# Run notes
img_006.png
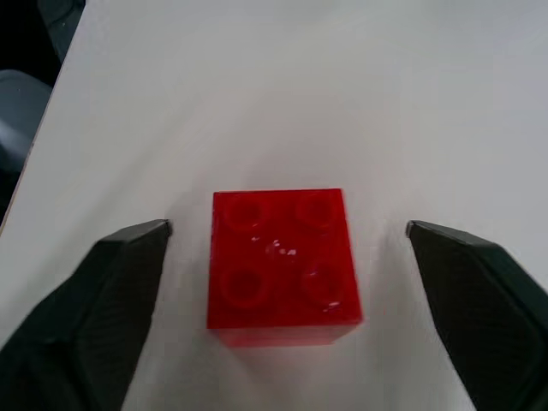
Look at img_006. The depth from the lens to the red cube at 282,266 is seventy-seven millimetres.
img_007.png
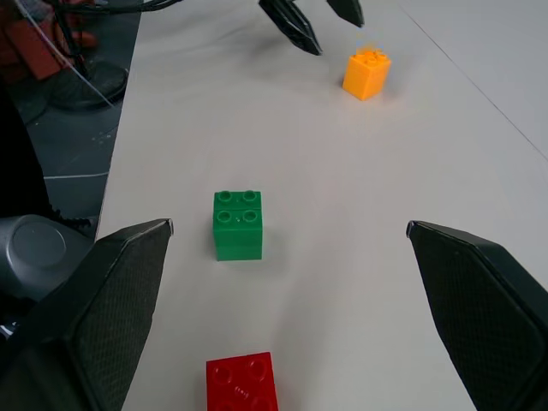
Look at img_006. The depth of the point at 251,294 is seventy-four millimetres.
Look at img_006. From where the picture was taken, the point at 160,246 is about eighty-nine millimetres away.
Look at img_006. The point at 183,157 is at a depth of one hundred thirty-three millimetres.
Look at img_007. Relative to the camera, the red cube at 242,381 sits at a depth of one hundred forty-six millimetres.
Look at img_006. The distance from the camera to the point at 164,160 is one hundred thirty-two millimetres.
